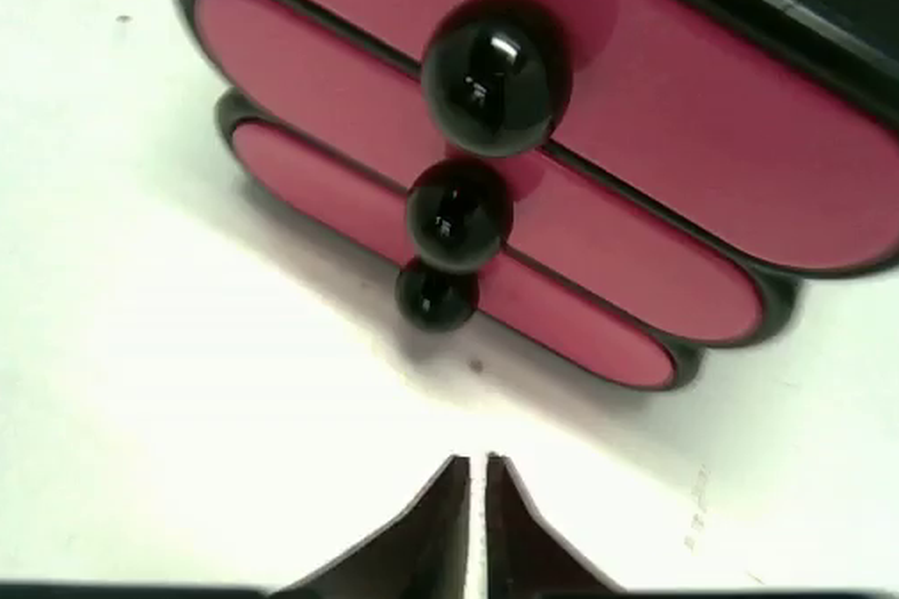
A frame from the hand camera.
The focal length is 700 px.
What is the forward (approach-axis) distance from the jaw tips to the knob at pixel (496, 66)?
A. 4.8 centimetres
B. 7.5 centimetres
A. 4.8 centimetres
